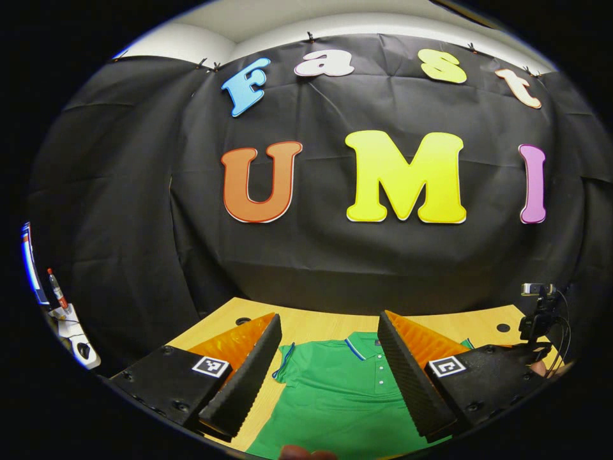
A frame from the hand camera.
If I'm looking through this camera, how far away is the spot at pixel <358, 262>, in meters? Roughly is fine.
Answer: about 0.55 m
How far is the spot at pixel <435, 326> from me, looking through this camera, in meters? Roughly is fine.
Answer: about 0.44 m
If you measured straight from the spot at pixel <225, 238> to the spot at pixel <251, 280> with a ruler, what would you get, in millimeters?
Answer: about 193 mm
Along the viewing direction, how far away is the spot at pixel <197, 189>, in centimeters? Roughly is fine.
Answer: about 68 cm
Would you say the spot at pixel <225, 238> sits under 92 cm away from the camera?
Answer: yes
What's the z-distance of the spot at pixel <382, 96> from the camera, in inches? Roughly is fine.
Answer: about 19 in
